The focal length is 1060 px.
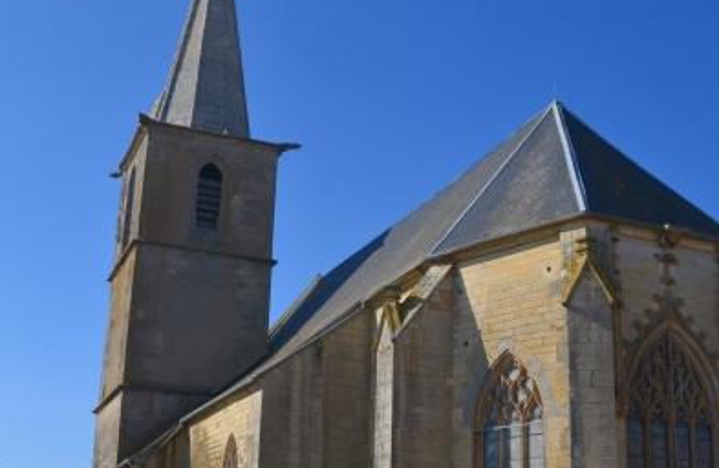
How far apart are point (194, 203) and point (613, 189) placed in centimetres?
1343

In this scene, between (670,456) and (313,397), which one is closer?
(670,456)

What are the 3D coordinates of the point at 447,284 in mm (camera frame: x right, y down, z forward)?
(1423, 817, 17116)

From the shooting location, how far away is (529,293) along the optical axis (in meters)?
16.0

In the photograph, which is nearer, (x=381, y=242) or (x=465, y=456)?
(x=465, y=456)

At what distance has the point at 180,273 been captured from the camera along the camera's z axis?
26653mm

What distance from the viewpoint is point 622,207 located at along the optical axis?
16.4 m

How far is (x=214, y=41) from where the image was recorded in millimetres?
30276

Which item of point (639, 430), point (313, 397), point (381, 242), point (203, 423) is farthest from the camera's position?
point (381, 242)

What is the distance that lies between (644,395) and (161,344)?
1378 centimetres

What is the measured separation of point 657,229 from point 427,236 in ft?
17.5

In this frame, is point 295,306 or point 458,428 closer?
point 458,428

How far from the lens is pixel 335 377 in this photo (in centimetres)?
1836

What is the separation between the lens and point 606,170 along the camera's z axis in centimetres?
1771

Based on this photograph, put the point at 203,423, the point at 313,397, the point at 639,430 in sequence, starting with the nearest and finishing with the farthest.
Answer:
the point at 639,430 → the point at 313,397 → the point at 203,423

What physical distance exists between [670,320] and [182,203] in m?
15.0

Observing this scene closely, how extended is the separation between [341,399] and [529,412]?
399cm

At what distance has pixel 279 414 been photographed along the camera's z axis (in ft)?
58.4

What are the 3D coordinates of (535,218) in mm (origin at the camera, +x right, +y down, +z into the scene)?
(2744, -241, 16526)

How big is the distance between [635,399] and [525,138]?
20.7 feet

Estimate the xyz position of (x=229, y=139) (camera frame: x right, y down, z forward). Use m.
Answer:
(-3.43, -2.48, 28.15)

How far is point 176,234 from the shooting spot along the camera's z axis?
26990 millimetres

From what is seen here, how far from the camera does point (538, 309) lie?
15.8 metres
